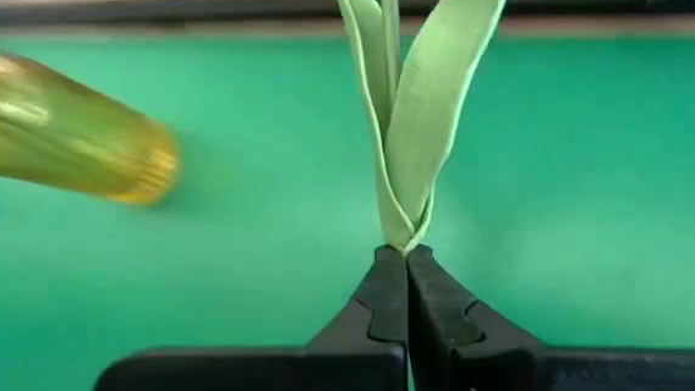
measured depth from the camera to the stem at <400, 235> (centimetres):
10.0
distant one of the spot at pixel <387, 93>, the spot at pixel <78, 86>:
spot at pixel <78, 86>
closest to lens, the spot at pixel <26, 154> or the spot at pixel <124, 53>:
spot at pixel <26, 154>
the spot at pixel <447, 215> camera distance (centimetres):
20.1
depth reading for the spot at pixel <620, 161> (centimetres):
17.7
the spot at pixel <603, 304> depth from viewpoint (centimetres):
16.8
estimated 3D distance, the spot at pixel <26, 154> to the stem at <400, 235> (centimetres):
22.2
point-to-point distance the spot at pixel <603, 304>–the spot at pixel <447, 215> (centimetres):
8.0
